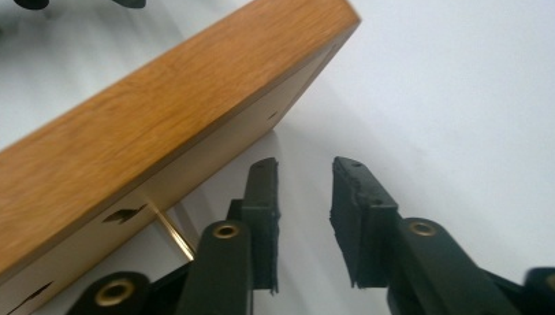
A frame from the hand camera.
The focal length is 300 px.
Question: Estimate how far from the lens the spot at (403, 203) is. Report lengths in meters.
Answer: The spot at (403, 203) sits about 0.170m away.

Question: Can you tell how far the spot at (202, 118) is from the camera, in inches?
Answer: Somewhere near 2.7in.

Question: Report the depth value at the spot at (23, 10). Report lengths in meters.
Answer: About 0.278m from the camera.

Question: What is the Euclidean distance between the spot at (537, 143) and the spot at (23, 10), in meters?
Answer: Estimated: 0.429m.

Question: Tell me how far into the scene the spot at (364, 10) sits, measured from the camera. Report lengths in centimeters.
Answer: It's 25.5cm away.

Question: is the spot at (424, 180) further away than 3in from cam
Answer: Yes

